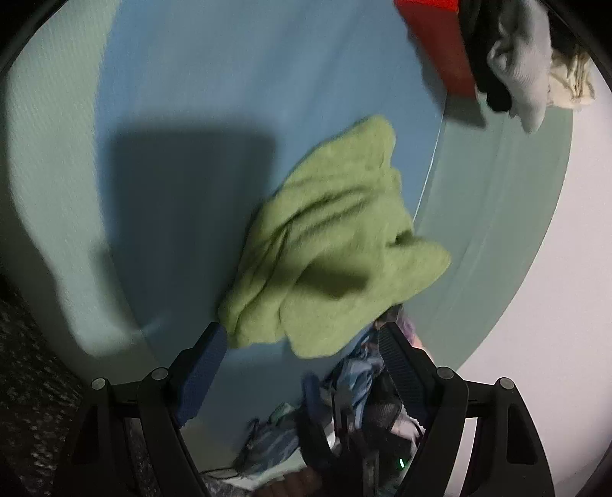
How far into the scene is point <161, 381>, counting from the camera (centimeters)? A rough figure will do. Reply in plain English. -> Measured from the camera, point <161, 381> is 6 centimeters away.
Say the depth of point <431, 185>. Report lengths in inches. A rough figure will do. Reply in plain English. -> The range from the camera to point <431, 185> is 22 inches.
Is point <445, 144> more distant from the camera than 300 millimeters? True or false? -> true
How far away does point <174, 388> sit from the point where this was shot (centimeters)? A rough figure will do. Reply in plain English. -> The camera sees point <174, 388> at a depth of 6 centimeters.
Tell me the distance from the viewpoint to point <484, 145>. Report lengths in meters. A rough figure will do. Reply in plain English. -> Looking through the camera, point <484, 145> is about 0.43 meters away.
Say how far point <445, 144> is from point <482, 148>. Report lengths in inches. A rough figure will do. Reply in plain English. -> The distance of point <445, 144> from point <482, 148> is about 4 inches.
